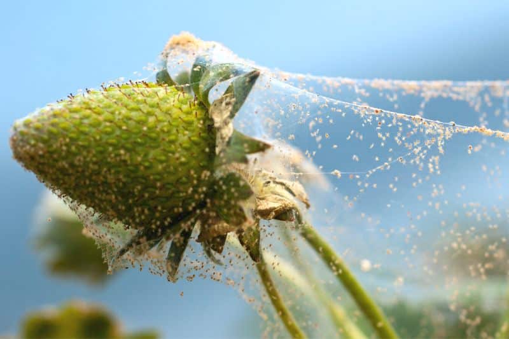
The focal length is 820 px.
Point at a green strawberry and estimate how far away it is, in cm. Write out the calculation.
Pixel: (149, 156)
Edges: (12, 144), (266, 148)
Size in pixels = √((266 - 12)² + (148 - 144)²) = 254 px
Actual size ≈ 2.6 cm
Distance from the camera = focal length · actual size / size in pixels = 820 · 2.6 / 254 = 8.4 cm
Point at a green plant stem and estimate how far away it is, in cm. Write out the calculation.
Pixel: (278, 301)
Edges: (257, 262), (298, 338)
Size in pixels = √((298 - 257)² + (338 - 262)²) = 86 px
Actual size ≈ 1.0 cm
Distance from the camera = focal length · actual size / size in pixels = 820 · 1.0 / 86 = 9.5 cm
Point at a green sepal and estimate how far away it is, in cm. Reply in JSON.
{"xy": [220, 77], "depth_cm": 8.9}
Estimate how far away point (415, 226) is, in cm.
9.8
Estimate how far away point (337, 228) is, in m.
0.098
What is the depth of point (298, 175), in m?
0.095
